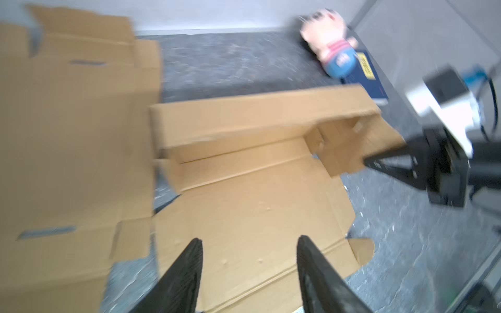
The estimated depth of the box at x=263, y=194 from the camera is 0.323m.
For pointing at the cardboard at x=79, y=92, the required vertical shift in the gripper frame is up.
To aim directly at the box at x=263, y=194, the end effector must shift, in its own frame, down.
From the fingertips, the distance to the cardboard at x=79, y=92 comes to 0.390m.
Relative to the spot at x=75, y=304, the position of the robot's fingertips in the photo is higher.
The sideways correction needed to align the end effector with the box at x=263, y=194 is 0.028m to the right.
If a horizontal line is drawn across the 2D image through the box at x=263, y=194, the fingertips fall below it.
